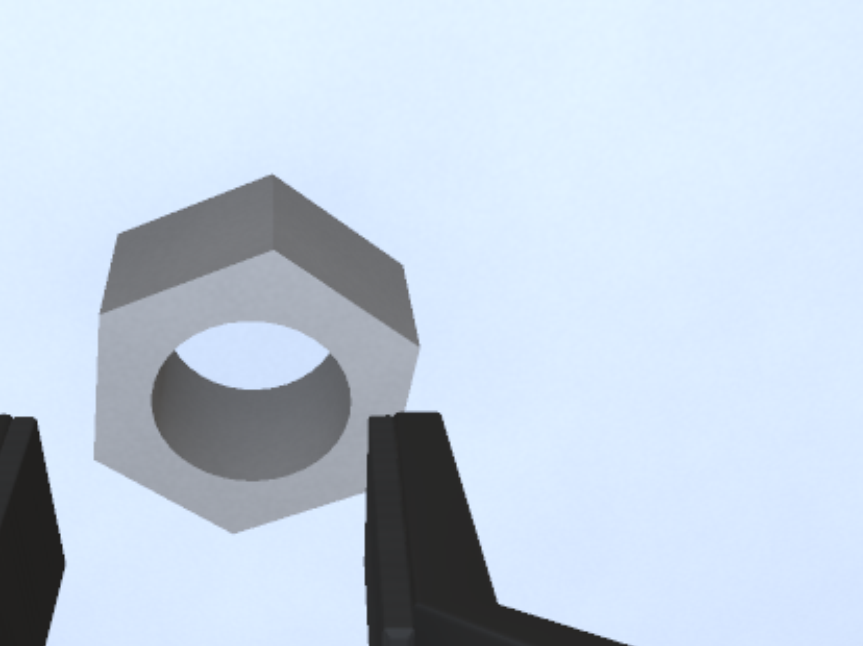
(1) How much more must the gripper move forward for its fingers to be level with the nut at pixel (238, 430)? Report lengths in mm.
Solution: 23
